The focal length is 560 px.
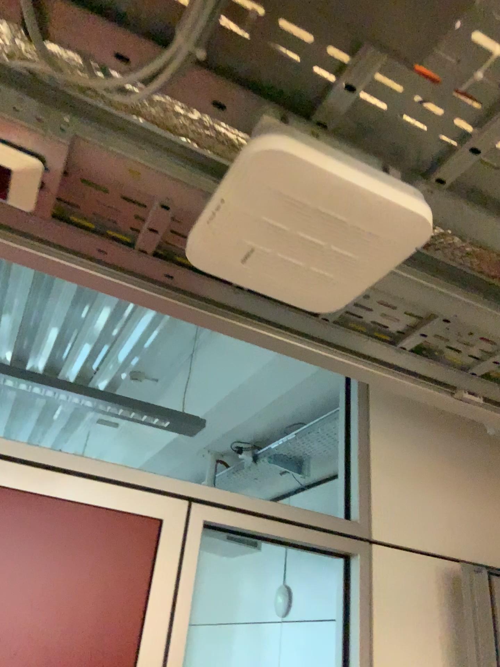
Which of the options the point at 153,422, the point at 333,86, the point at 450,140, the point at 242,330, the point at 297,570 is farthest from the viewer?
the point at 297,570

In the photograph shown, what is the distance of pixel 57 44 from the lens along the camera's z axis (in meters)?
0.56

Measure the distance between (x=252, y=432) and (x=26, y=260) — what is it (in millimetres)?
2624

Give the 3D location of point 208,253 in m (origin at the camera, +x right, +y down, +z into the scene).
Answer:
(-0.05, -0.09, 0.67)

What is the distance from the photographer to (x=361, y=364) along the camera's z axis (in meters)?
0.98

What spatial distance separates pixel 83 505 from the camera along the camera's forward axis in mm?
1115

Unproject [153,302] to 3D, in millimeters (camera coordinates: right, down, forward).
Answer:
(-150, -38, 875)

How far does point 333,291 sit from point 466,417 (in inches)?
29.3

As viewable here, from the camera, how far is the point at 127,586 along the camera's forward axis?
109 cm

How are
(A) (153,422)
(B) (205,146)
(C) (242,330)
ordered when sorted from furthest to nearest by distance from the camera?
1. (A) (153,422)
2. (C) (242,330)
3. (B) (205,146)

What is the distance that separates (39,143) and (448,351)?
2.28ft

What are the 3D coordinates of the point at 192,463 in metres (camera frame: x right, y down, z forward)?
(-0.38, 0.91, 3.71)

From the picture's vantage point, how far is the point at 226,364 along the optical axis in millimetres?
2748

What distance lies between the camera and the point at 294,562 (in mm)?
3018

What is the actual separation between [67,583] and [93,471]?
0.21 meters

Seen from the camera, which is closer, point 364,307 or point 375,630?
point 364,307

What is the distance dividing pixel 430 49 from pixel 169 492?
39.8 inches

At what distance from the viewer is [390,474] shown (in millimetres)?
1484

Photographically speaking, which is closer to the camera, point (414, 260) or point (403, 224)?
point (403, 224)

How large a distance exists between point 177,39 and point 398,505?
4.18 ft

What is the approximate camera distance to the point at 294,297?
70 cm

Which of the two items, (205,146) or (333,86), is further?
(205,146)

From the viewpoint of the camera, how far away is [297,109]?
0.56m
